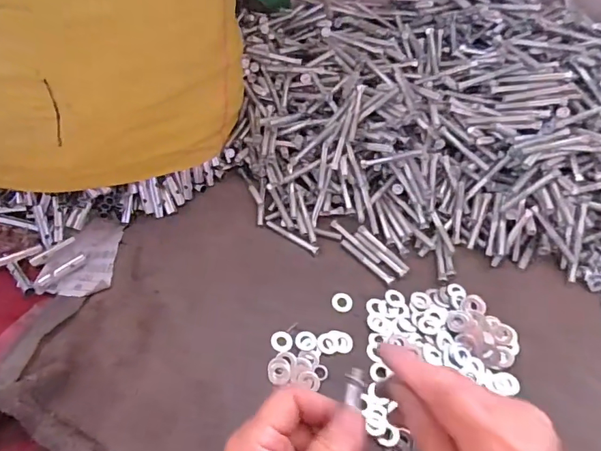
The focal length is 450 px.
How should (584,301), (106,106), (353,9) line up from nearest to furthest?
(106,106) < (584,301) < (353,9)

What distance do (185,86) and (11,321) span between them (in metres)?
0.25

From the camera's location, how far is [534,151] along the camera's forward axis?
1.380ft

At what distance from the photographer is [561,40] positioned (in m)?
0.48

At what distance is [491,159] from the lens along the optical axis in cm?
45.0

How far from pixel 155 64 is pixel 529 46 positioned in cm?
35.5

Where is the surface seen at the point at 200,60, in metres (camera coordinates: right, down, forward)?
(-0.092, -0.151, 0.402)

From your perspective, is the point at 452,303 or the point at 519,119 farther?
the point at 519,119

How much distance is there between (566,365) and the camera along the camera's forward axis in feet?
1.24

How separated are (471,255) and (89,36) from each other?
1.269ft

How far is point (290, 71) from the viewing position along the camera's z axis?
1.512 feet

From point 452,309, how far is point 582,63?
0.27 m

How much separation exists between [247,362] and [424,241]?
19.7 cm

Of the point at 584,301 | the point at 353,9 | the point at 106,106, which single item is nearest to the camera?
the point at 106,106

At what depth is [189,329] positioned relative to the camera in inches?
13.70

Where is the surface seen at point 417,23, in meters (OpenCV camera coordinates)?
(0.124, -0.219, 0.510)

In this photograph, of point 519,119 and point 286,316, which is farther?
point 519,119

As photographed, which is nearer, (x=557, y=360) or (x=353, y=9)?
(x=557, y=360)

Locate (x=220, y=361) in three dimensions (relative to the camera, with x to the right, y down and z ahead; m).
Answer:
(-0.062, 0.104, 0.341)

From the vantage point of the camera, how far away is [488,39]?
1.607ft

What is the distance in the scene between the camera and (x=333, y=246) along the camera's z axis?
42.3 centimetres

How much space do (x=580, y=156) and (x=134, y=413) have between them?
1.422 feet

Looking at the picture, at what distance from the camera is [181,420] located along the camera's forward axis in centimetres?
31.1
